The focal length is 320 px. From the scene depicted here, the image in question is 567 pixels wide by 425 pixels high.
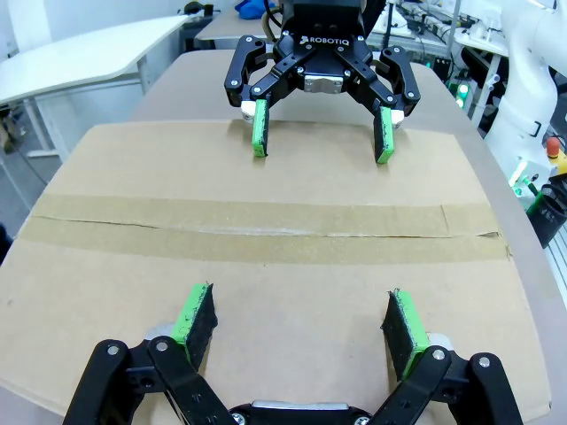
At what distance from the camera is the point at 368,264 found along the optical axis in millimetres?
175

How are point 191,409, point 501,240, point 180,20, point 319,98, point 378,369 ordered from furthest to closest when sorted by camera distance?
point 180,20 → point 319,98 → point 501,240 → point 378,369 → point 191,409

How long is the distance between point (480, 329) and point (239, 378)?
0.120 meters

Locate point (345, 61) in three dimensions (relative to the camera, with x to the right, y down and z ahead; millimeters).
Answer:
(48, -121, 227)

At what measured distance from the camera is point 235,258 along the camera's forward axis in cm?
17.8

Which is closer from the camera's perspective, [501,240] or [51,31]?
[501,240]

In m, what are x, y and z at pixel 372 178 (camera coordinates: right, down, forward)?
(0.063, -0.028, 0.224)

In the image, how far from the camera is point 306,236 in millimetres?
188

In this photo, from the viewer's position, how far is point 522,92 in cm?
44.3

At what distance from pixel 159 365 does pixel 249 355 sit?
5.5 centimetres

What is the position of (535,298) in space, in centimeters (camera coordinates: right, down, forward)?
(26.7, 8.7, 25.9)

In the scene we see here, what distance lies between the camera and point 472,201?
206 millimetres

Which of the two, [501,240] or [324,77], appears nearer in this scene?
[501,240]

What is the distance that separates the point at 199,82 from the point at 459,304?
565 millimetres

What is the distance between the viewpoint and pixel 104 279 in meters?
0.156

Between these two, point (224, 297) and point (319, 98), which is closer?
point (224, 297)

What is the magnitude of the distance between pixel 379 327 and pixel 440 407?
0.050 m

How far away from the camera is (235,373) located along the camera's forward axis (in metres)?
0.126

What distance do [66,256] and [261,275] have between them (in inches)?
4.77

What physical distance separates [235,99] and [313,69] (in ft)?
0.212

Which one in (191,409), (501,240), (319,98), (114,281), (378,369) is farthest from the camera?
(319,98)

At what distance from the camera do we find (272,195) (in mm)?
211

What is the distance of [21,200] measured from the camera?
150.3 cm
